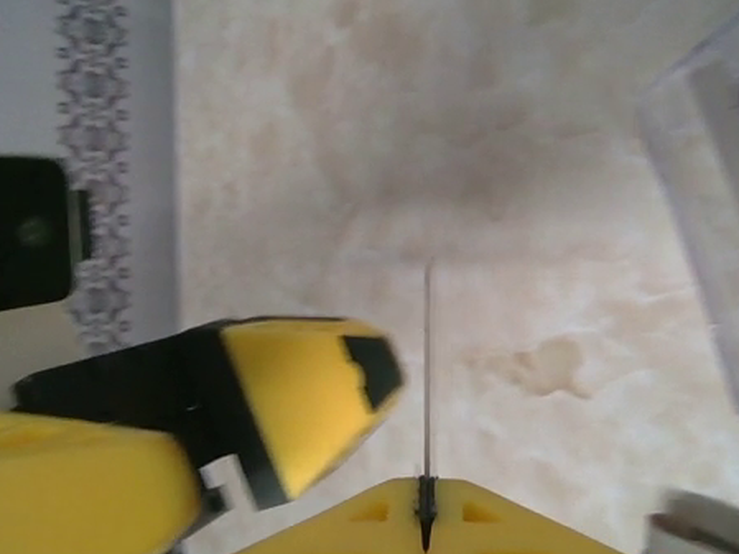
the depth at pixel (x=198, y=411)?
The depth is 21.3 cm.
Estimate the true distance between pixel (x=198, y=411) and pixel (x=208, y=349).
Close to 2.1 cm.
the depth at pixel (x=624, y=178)?
About 25.2 cm from the camera.
Which is further into the scene, pixel (x=112, y=58) or pixel (x=88, y=480)?
Looks like pixel (x=112, y=58).
